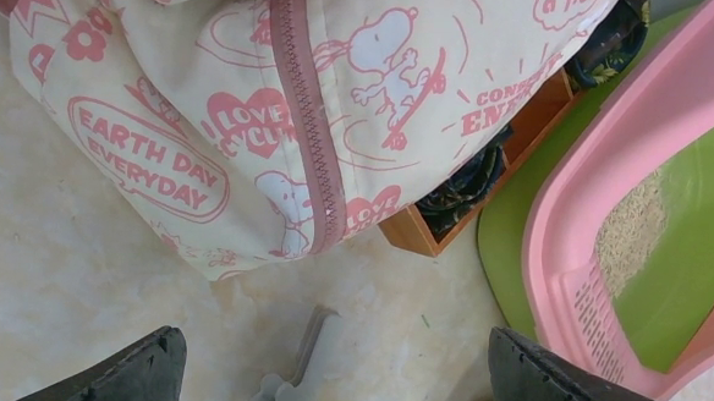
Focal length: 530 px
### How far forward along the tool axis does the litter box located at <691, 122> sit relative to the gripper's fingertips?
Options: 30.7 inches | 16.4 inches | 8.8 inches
8.8 inches

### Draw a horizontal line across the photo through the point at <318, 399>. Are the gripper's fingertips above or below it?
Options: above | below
above

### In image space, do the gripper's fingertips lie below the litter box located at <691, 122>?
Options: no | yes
yes

